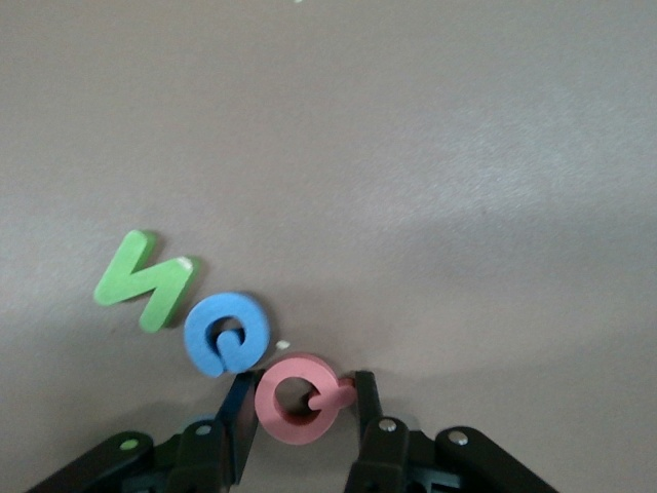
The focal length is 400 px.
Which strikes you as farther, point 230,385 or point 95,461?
point 230,385

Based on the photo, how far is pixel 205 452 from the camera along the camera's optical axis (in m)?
0.103

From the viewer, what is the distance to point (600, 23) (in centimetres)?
16.0

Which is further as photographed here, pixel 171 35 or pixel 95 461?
pixel 171 35

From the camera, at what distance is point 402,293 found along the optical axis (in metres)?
0.158

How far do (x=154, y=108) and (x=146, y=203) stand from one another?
0.039m

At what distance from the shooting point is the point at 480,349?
15.7cm

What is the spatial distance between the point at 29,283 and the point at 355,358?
13.5cm

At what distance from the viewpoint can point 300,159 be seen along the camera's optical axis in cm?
15.9

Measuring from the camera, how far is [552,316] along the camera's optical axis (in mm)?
157

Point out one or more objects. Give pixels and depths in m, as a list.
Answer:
- blue letter (226,333): 0.151 m
- pink letter (297,400): 0.156 m

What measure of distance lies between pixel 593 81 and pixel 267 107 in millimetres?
133

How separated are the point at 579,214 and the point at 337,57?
116 millimetres

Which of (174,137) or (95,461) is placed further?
(174,137)

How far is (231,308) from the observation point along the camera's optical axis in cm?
15.1

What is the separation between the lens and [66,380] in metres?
0.158

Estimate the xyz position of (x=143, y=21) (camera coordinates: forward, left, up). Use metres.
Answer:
(0.161, 0.077, 0.093)

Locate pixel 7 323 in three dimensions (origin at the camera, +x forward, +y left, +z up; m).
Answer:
(0.159, 0.130, -0.030)
